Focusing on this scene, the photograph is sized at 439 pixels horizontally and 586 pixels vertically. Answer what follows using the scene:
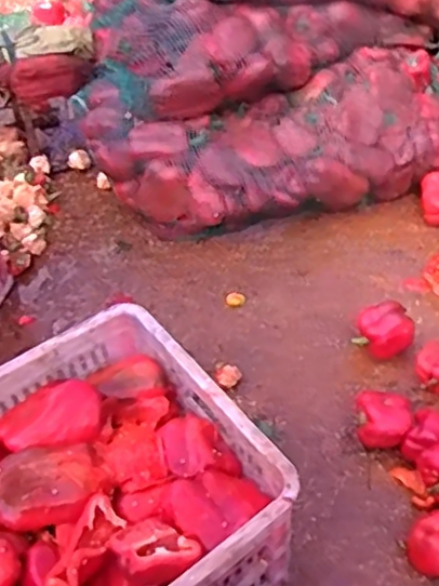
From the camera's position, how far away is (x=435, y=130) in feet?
4.636

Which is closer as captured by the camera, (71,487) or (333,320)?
(71,487)

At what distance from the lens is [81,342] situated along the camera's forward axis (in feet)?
2.834

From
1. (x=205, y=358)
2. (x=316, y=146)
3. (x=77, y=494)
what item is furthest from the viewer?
(x=316, y=146)

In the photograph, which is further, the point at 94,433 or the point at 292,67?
the point at 292,67

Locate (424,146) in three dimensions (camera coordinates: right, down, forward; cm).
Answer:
(42.7, -30.4, 140.2)

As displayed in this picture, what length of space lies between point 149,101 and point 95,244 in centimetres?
32.2

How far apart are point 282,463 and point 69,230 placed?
911mm

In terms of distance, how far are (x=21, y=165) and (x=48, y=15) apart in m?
0.639

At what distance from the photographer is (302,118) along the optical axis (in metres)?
1.369

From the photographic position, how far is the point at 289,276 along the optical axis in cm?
134.6

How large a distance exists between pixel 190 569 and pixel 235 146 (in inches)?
35.70

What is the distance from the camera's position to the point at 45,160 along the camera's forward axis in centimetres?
162.1

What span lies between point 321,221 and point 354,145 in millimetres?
202

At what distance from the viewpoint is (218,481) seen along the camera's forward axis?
761 mm

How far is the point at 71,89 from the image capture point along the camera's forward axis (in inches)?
59.97

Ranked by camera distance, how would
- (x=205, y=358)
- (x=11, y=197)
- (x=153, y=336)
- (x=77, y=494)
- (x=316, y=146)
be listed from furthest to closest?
(x=11, y=197) → (x=316, y=146) → (x=205, y=358) → (x=153, y=336) → (x=77, y=494)

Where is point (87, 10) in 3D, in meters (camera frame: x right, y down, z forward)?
(-0.337, -0.718, 1.727)

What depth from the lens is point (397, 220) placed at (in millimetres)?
1442

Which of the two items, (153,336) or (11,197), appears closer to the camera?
(153,336)

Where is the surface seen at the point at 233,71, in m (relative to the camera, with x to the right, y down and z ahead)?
(0.027, -0.435, 1.334)

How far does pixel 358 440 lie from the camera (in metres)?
1.066

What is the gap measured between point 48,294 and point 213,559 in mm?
846
